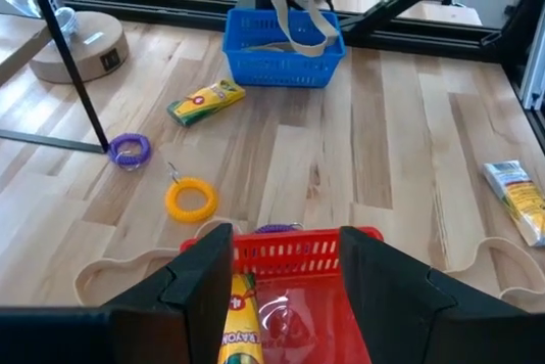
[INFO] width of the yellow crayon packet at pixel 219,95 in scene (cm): 4
